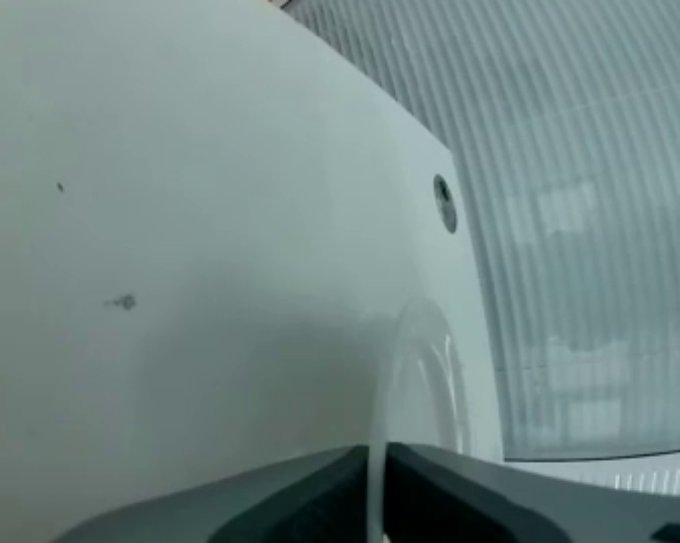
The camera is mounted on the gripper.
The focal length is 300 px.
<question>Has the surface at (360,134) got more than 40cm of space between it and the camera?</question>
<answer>no</answer>
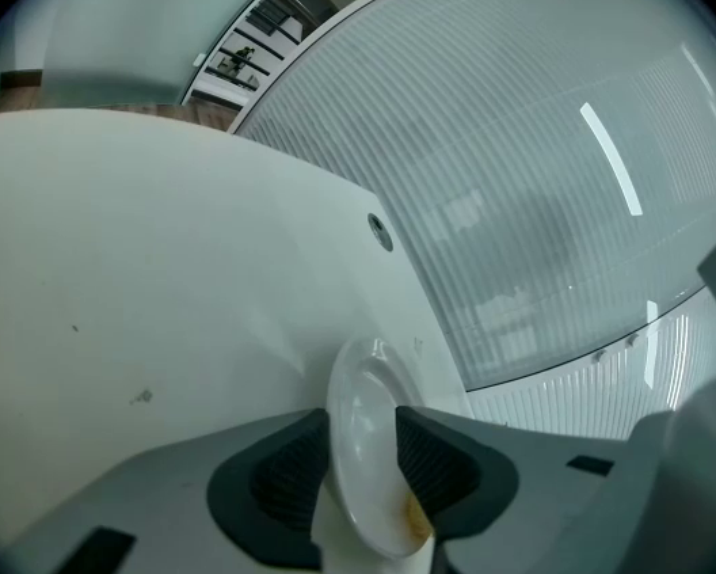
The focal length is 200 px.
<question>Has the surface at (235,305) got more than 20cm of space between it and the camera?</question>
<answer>no</answer>
